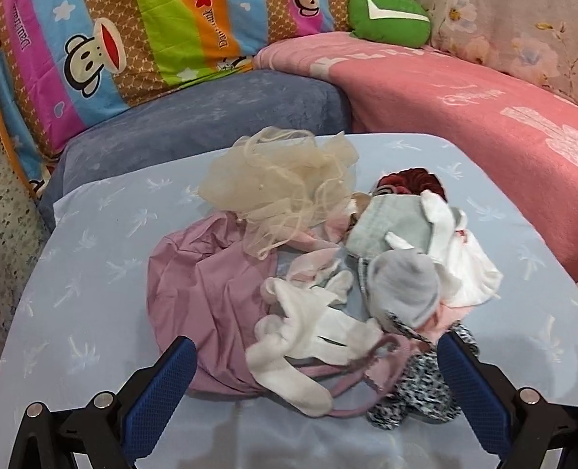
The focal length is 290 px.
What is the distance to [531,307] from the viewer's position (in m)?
0.19

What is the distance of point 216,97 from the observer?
71.3 centimetres

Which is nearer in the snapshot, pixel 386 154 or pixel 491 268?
pixel 491 268

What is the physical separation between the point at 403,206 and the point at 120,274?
0.944ft

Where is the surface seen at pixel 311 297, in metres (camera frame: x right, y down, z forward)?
(0.016, 0.045, 0.206)

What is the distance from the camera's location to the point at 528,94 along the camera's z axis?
1.822 feet

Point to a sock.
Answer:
(296,354)

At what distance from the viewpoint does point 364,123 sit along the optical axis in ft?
2.23

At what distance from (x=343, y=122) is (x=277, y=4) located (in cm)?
52.4

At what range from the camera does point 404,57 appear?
0.72 metres

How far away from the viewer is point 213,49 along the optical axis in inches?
30.50

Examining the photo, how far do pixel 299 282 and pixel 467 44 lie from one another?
1.20 m

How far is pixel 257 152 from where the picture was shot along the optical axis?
0.759 feet

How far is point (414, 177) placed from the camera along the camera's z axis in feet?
1.01

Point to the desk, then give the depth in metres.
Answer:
[87,283], 0.271 metres

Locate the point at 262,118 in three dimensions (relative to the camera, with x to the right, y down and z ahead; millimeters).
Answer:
(-63, -261, 621)

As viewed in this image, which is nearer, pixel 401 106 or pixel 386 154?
pixel 386 154

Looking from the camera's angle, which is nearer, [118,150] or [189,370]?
[189,370]

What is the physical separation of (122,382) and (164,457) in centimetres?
7.3
